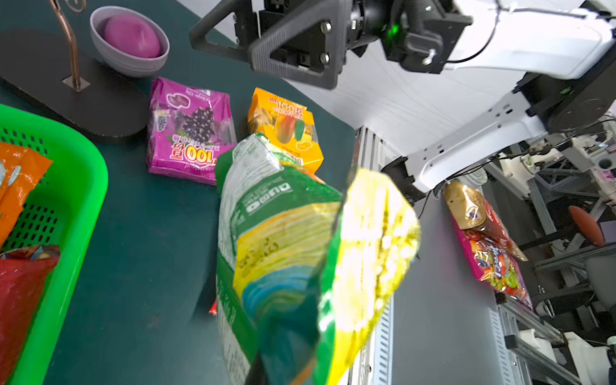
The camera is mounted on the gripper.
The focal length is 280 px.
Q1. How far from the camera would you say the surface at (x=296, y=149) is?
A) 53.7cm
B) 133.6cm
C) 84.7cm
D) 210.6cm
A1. A

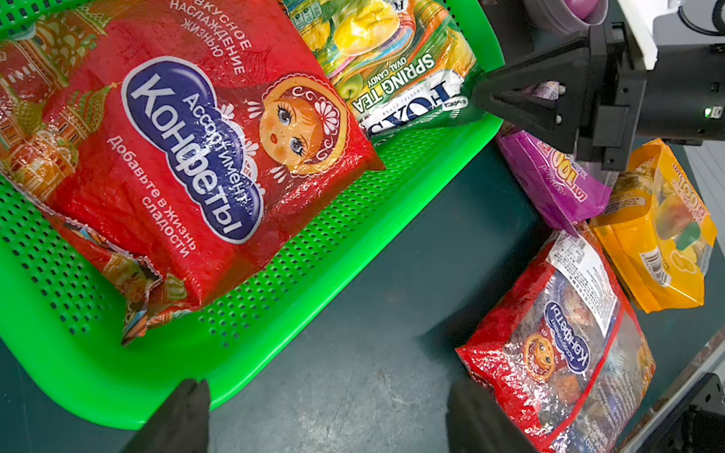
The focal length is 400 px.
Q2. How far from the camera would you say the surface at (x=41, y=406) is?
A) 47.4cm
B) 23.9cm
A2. B

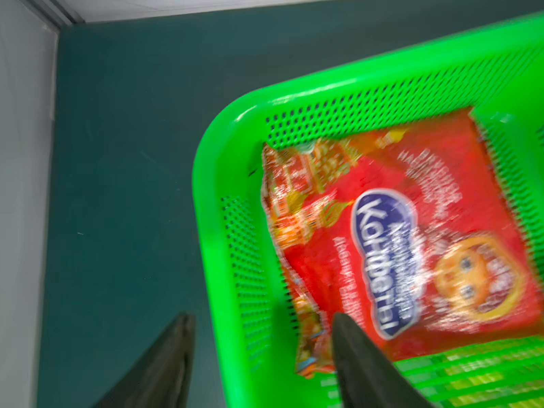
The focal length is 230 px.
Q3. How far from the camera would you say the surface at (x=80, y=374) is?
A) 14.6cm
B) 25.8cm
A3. B

